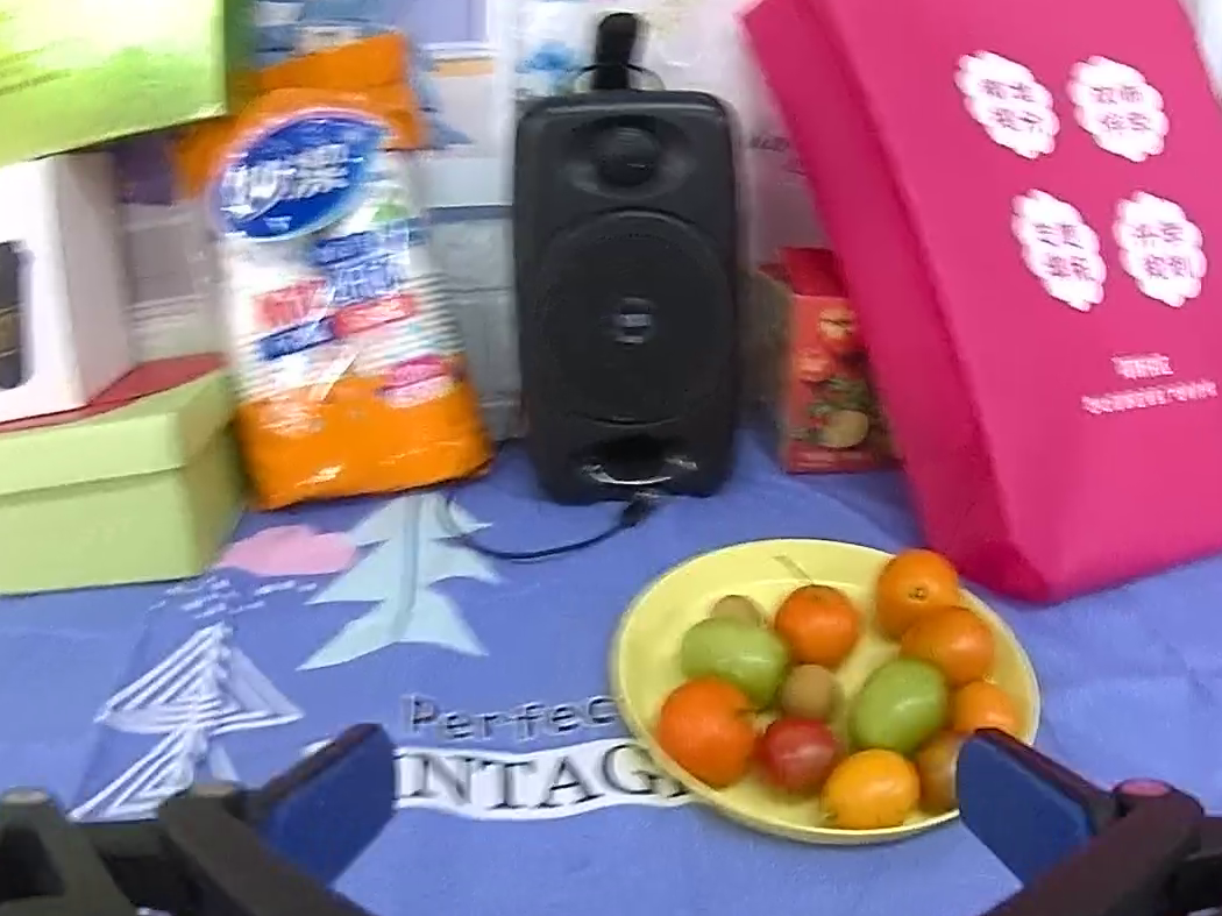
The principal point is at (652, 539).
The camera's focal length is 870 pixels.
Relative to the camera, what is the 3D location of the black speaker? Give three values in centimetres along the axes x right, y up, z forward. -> (-2.6, 17.7, 43.6)
